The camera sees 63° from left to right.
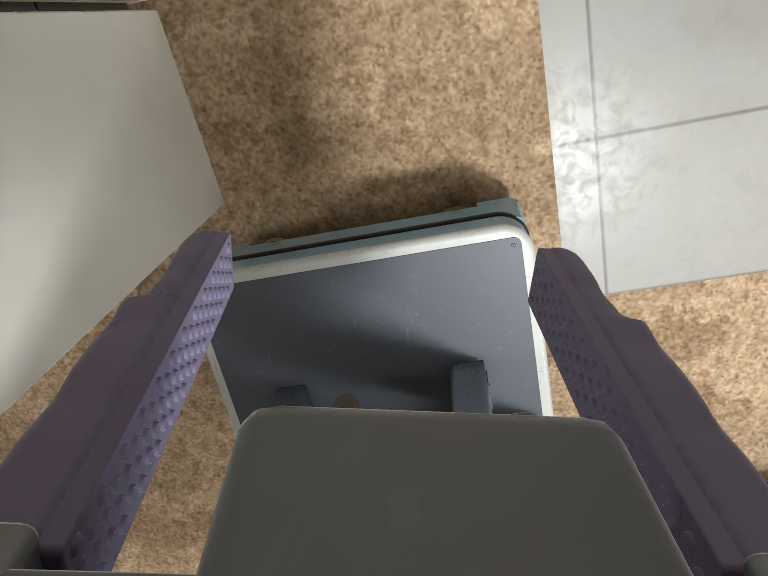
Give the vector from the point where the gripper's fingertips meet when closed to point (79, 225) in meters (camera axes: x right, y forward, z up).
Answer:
(-0.322, 0.488, 0.061)

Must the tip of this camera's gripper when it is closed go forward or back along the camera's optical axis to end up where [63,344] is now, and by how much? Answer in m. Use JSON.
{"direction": "forward", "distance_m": 0.429}

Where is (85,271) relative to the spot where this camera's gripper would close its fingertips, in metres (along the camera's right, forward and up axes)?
(-0.313, 0.483, 0.012)

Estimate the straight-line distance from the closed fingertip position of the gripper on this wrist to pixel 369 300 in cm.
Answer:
81.0

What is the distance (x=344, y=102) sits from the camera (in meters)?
1.071

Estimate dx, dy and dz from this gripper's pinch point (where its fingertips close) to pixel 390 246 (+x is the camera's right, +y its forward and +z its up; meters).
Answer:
(0.010, 0.774, 0.057)

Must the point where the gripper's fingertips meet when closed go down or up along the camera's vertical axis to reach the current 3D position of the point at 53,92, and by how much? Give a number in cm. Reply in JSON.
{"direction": "up", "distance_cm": 20.1}

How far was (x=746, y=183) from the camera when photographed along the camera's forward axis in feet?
3.542

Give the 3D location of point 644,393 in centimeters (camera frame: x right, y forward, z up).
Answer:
(4.5, 10.9, -1.8)

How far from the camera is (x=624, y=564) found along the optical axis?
3.8 cm

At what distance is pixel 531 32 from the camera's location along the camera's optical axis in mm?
1005

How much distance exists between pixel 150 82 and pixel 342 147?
1.130ft

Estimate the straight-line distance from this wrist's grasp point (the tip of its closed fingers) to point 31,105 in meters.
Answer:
0.595

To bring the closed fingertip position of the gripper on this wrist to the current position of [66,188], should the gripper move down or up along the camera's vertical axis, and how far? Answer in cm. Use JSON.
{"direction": "up", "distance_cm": 9.8}

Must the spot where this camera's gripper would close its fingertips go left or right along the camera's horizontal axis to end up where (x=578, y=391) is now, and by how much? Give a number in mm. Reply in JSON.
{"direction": "right", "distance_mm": 41}

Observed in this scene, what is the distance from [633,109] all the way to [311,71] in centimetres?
54.6

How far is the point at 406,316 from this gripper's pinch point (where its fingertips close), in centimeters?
81.9

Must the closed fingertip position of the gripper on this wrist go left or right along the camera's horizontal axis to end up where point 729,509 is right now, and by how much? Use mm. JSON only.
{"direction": "right", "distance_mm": 47}

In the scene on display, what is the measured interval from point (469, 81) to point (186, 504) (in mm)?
1145

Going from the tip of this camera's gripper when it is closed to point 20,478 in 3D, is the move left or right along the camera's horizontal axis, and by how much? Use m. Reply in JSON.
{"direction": "left", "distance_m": 0.048}
